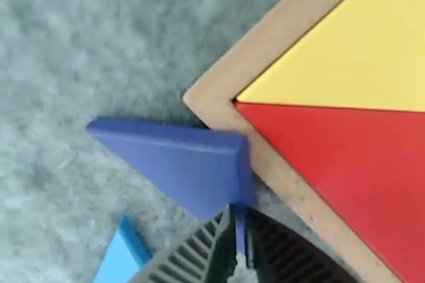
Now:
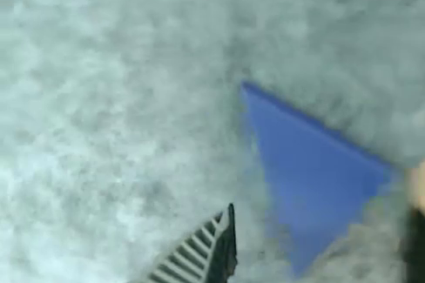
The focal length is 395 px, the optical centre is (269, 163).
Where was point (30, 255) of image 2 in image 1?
out of view
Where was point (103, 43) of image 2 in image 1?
out of view
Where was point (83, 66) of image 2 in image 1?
out of view
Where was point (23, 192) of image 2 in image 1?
out of view
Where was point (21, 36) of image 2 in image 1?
out of view
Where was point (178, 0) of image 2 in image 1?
out of view
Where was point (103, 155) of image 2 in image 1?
out of view
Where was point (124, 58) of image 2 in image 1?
out of view
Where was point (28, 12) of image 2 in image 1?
out of view
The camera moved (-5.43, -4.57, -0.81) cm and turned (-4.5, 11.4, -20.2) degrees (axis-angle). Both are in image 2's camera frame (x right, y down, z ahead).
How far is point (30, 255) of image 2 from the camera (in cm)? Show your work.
In image 1: out of view, so can't triangulate
Estimated depth ≈ 12.9 cm
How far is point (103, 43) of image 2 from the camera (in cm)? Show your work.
In image 1: out of view, so can't triangulate
Estimated depth ≈ 9.9 cm
